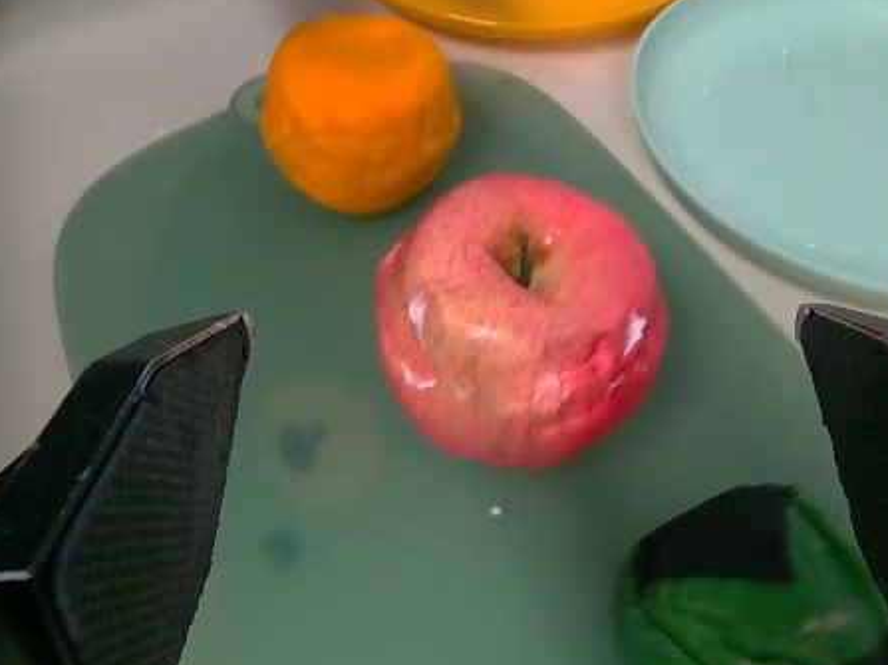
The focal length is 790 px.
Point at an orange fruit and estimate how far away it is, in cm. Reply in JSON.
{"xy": [360, 112], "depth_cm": 25.6}
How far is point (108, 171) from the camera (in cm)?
31.4
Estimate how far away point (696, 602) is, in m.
0.162
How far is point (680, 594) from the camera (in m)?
0.164
